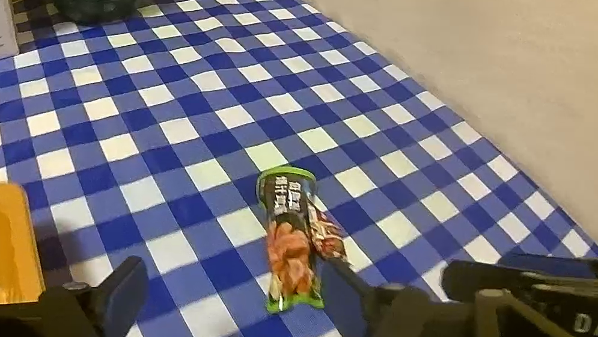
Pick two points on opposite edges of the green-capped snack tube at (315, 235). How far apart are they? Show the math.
Actual size ≈ 5.3 cm
Opposite edges: (266, 240), (342, 233)
Apparent size = √((342 − 266)² + (240 − 233)²) = 76 px
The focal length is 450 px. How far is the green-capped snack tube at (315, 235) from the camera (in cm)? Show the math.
Depth = focal length × actual size / apparent size = 450 × 5.3 / 76 = 31.4 cm
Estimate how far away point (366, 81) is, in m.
0.48
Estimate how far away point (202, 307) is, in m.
0.27
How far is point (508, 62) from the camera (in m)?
0.39
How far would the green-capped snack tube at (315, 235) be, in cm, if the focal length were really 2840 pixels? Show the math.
Depth = focal length × actual size / apparent size = 2840 × 5.3 / 76 = 198.1 cm
